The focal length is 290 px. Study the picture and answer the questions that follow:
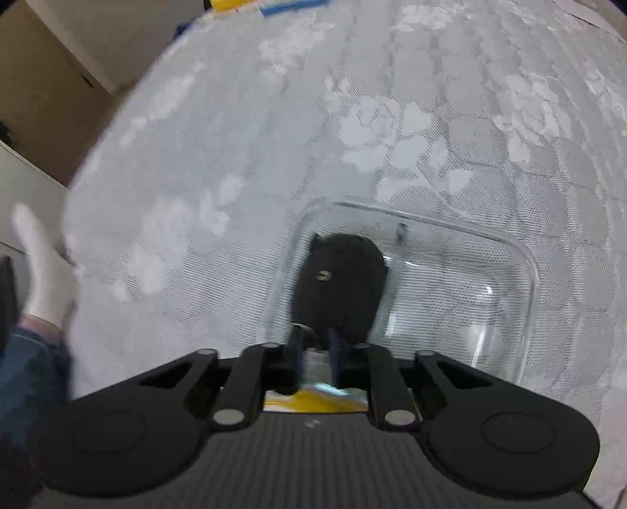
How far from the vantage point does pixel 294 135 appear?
0.28 metres

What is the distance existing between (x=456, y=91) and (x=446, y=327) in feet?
0.87

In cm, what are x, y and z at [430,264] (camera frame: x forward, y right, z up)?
(22.8, 9.5, 0.1)

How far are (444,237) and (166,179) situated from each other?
0.30 m

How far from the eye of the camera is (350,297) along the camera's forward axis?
0.533ft

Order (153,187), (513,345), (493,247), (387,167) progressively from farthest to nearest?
(153,187) > (387,167) > (493,247) > (513,345)

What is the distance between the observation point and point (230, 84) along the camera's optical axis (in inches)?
12.88

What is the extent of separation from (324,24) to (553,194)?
0.40 metres

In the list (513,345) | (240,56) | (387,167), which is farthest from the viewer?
(240,56)

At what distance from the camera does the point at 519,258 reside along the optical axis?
21.1cm

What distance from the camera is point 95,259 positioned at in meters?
0.29

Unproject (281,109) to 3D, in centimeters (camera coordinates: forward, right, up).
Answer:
(29.7, -3.8, 17.8)

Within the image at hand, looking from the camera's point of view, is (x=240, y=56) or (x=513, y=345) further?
(x=240, y=56)

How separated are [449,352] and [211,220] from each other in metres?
0.24

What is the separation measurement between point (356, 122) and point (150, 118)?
0.30 meters

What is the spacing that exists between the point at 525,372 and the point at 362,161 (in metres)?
0.24

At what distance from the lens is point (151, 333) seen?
0.827ft

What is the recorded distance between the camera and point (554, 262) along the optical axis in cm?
20.2

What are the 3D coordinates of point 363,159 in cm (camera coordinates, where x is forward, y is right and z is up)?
(26.2, 4.7, 10.1)

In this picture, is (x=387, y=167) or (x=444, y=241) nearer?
(x=444, y=241)

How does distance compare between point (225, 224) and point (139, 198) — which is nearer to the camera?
point (225, 224)

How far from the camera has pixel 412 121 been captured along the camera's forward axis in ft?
0.87

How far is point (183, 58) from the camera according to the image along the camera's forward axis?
1.245ft
